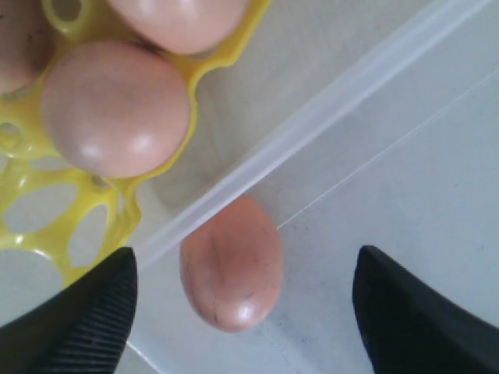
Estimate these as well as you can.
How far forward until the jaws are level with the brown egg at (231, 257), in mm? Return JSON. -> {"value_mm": 17}
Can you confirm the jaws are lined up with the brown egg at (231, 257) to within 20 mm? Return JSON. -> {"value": true}
